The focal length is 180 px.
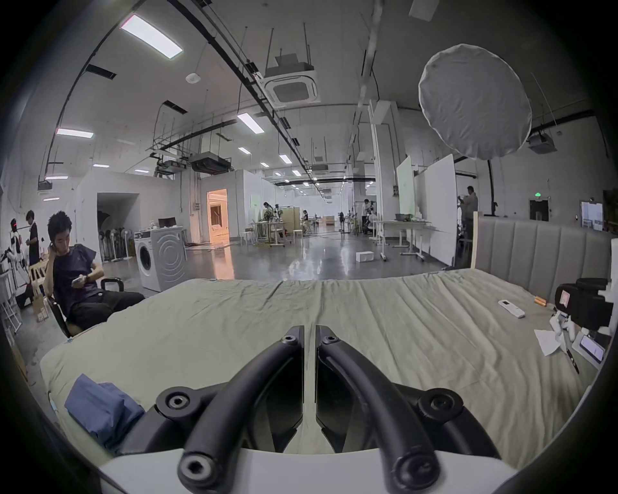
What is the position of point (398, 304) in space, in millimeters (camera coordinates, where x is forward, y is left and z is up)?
(658, -360, -226)

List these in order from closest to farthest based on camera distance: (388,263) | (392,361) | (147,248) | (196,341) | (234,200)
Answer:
(392,361) < (196,341) < (147,248) < (388,263) < (234,200)

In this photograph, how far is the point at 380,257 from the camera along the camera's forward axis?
3.56 meters

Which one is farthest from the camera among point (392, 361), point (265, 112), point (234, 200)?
point (234, 200)

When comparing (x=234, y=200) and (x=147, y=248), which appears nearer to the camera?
(x=147, y=248)

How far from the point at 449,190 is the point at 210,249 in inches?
260.20

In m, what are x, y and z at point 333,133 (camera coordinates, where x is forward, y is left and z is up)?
(6.585, -1.007, 4.738)

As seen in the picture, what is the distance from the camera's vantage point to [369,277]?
8.029ft

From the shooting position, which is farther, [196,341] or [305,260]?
[305,260]

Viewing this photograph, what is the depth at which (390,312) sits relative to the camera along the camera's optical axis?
0.60 m

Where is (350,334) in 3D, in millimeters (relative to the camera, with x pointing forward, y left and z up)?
(505, -123, -261)

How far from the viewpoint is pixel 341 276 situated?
2619mm

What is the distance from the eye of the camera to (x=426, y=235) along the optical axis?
324.4 centimetres

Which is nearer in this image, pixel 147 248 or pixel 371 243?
pixel 147 248

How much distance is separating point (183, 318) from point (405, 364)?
0.77 m

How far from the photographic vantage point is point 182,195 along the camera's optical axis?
6.21 meters

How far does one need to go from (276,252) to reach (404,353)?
4499 millimetres

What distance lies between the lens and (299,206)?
7.59m

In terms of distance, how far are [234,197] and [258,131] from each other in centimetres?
323.5

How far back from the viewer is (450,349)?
350 millimetres

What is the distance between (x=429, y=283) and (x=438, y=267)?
7.482ft

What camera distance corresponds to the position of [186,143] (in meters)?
5.57

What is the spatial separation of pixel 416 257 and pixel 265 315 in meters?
3.49
